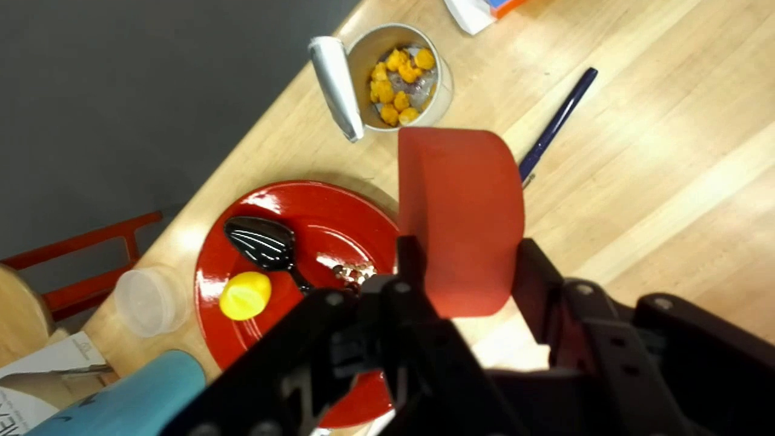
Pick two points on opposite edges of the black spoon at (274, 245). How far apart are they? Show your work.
Physical span ~ 5.4 cm
Opposite edges: (262, 269), (286, 226)
Span in pixels = sqrt((286 - 262)**2 + (269 - 226)**2) = 49 px
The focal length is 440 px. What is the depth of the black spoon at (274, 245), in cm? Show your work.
Depth = focal length * physical span / span in pixels = 440 * 5.4 / 49 = 48.5 cm
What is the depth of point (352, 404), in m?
0.46
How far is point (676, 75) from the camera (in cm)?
36.2
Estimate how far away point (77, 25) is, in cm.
183.6
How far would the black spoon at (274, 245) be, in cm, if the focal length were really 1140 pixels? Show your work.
Depth = focal length * physical span / span in pixels = 1140 * 5.4 / 49 = 125.6 cm
